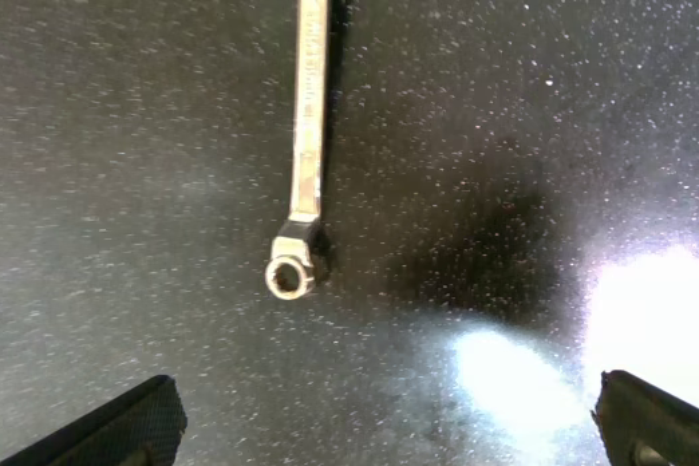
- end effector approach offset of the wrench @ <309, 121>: 9.9 cm
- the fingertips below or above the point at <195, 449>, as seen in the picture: above
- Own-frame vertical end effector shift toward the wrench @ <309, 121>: up
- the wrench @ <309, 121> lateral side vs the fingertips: left
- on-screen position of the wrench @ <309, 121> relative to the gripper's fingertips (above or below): above
